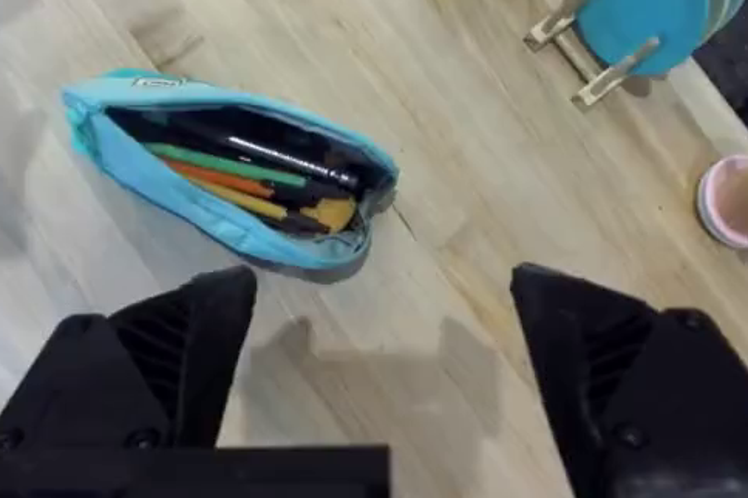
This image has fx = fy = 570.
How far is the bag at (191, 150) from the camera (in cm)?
37.7
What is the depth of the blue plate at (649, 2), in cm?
46.0
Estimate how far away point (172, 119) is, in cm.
40.5
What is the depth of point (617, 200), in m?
0.487
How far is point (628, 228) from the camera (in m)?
0.485
